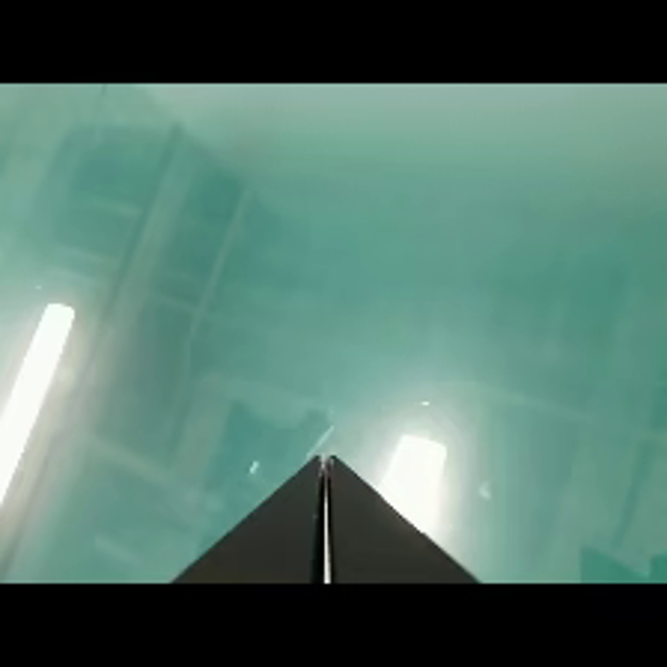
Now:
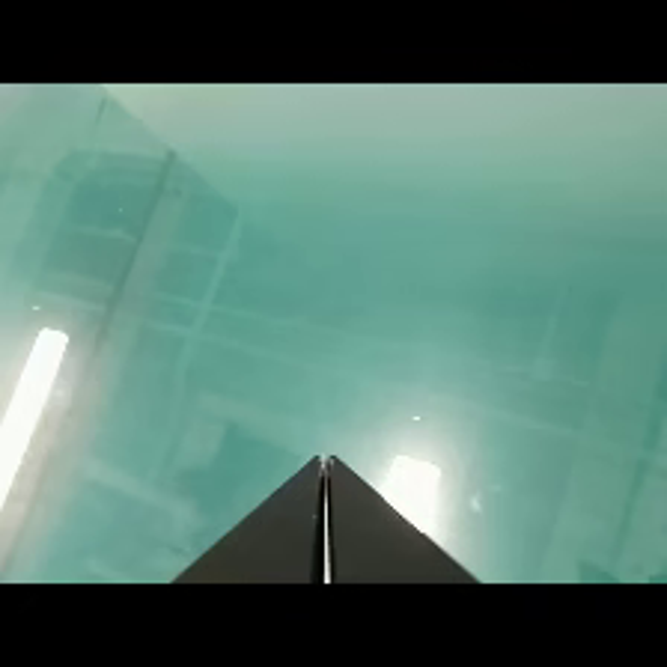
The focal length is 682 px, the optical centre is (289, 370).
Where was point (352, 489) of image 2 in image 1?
on the gripper
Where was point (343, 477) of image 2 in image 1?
on the gripper
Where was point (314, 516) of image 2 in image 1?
on the gripper
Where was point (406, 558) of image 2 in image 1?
on the gripper
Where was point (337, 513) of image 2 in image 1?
on the gripper
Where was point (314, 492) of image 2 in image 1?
on the gripper
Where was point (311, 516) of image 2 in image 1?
on the gripper
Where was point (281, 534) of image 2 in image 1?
on the gripper
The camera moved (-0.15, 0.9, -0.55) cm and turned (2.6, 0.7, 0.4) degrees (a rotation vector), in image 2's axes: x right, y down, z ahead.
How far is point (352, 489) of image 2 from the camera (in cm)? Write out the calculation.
In image 1: it moves with the camera, so can't triangulate
Depth ≈ 14.7 cm
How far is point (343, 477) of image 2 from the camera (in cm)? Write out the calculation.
In image 1: it moves with the camera, so can't triangulate
Depth ≈ 15.4 cm
